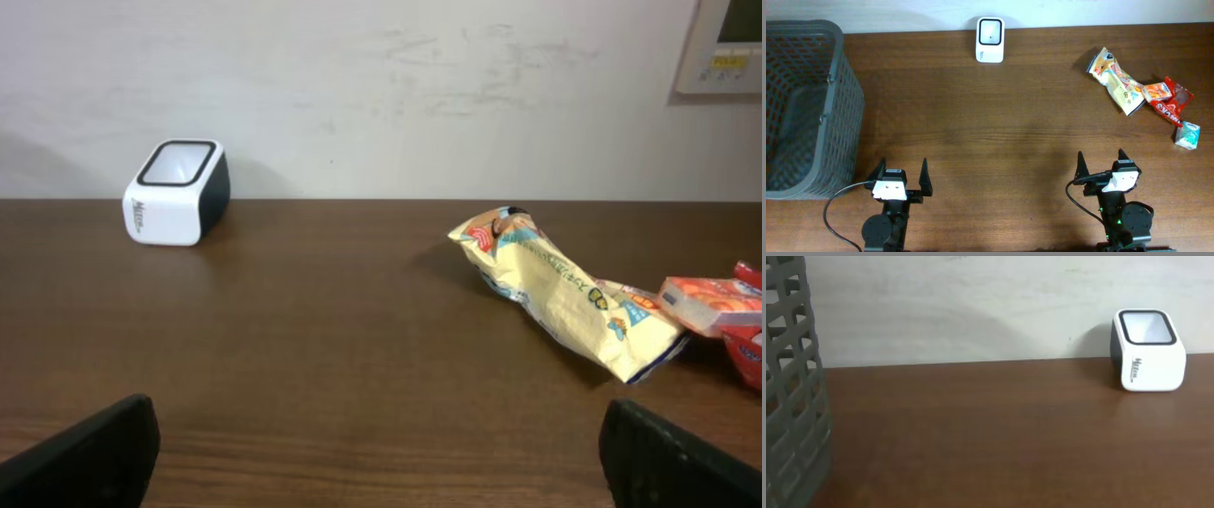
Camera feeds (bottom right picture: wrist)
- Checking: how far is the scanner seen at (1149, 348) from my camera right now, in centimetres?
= 49.0
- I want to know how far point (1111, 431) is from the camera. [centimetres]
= 42.9
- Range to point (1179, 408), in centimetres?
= 46.8
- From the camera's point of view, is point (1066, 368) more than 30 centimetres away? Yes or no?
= yes
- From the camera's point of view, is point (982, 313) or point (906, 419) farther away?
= point (982, 313)
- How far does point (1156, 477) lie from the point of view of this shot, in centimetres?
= 35.0
